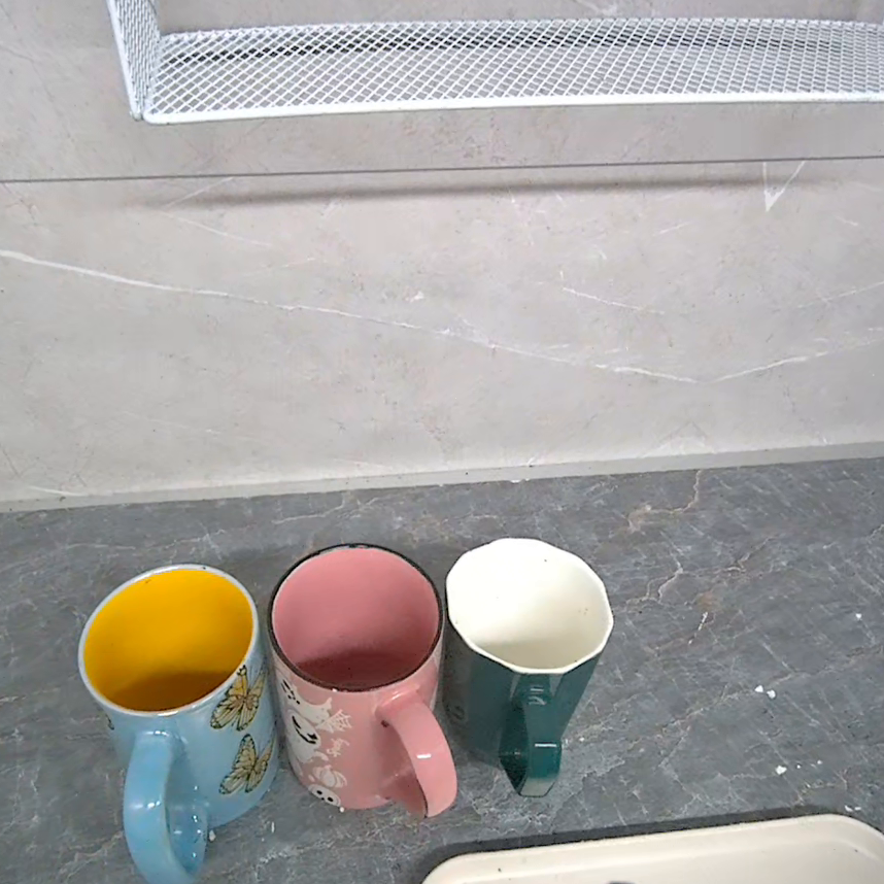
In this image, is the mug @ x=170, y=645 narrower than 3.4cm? nope
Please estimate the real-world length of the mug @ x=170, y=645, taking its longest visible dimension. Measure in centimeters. 13.1
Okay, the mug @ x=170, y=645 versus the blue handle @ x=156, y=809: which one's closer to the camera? blue handle
